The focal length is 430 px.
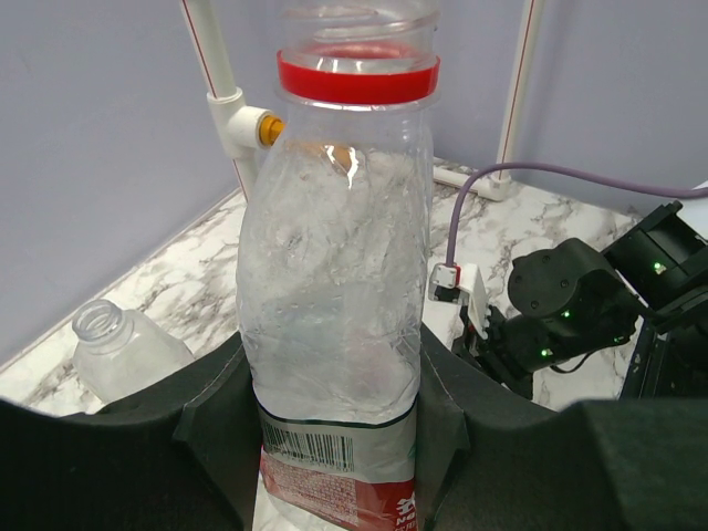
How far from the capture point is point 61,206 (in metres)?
0.601

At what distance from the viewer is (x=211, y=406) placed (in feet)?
0.269

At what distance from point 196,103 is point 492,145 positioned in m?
0.551

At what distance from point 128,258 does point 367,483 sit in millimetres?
730

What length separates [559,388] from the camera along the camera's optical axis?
529 millimetres

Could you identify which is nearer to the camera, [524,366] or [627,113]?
[524,366]

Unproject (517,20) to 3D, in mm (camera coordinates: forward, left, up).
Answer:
(678, -252, 396)

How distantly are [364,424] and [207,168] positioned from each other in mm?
778

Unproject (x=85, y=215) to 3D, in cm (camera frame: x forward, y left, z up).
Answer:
(63.4, 40.1, 8.2)

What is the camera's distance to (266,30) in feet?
2.569

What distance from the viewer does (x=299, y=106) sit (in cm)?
8.3

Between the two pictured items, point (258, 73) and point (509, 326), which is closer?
point (509, 326)

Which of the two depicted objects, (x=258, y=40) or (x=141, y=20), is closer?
(x=141, y=20)

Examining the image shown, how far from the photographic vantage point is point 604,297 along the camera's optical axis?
331 millimetres

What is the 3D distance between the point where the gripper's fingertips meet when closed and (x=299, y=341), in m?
0.054

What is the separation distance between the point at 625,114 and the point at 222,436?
0.800m

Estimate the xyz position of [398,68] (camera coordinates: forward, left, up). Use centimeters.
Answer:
(7.5, -0.7, 3.5)

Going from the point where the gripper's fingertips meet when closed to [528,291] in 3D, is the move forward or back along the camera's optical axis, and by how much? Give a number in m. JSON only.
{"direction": "forward", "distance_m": 0.198}

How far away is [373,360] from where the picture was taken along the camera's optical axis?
0.312ft

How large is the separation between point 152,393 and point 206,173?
775 millimetres

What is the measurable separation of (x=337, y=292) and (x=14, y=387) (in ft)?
2.256

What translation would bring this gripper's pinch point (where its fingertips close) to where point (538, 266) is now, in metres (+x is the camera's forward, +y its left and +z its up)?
(0.198, -0.152, 0.023)

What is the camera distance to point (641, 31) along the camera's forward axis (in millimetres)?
604

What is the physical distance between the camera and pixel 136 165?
0.671 meters

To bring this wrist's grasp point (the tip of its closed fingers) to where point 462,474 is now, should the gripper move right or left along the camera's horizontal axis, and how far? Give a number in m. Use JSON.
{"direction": "right", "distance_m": 0.022}

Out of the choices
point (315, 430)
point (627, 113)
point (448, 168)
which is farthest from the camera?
point (448, 168)

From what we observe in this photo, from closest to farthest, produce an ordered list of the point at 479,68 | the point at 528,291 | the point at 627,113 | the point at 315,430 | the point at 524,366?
the point at 315,430 → the point at 528,291 → the point at 524,366 → the point at 627,113 → the point at 479,68
